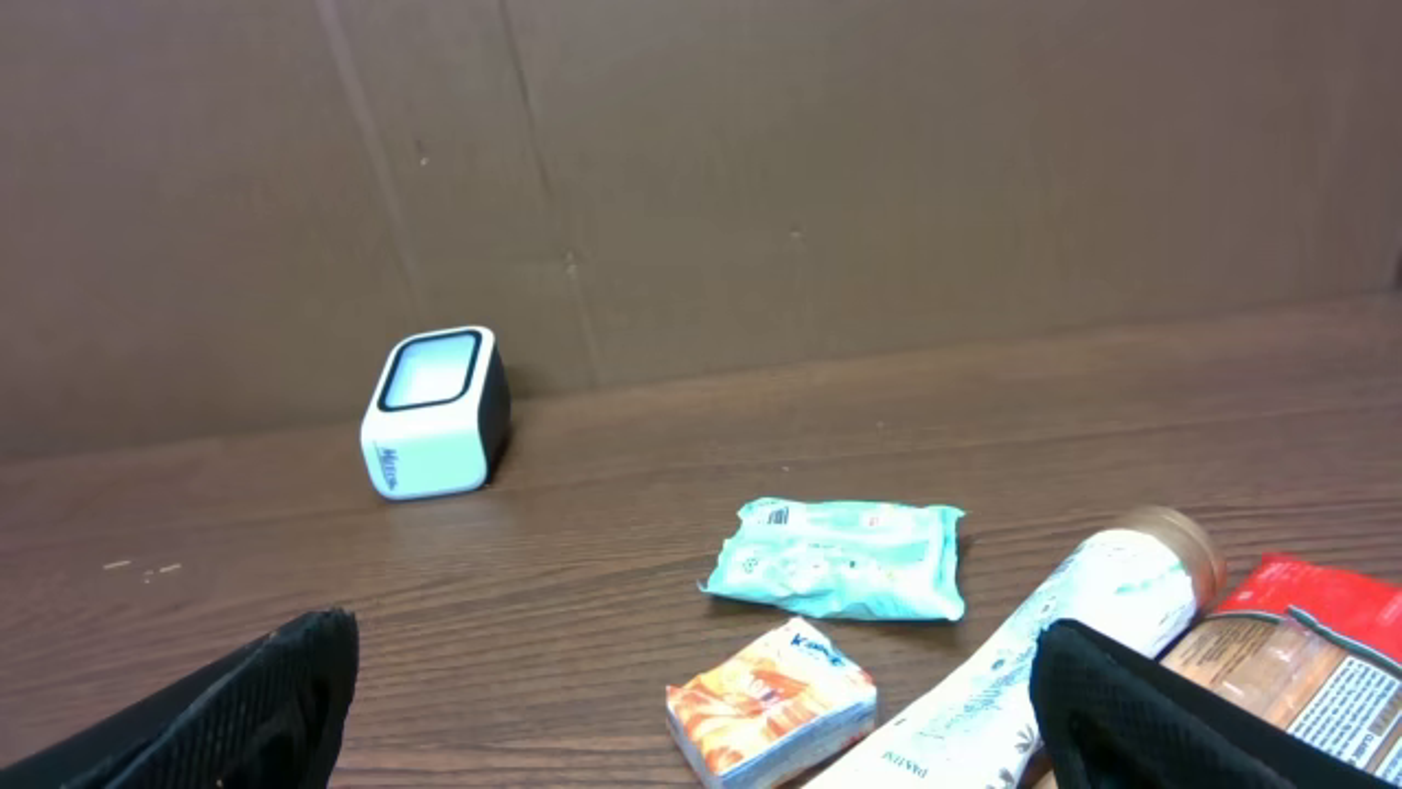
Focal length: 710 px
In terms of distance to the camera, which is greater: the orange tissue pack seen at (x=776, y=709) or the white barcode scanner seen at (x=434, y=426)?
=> It would be the white barcode scanner.
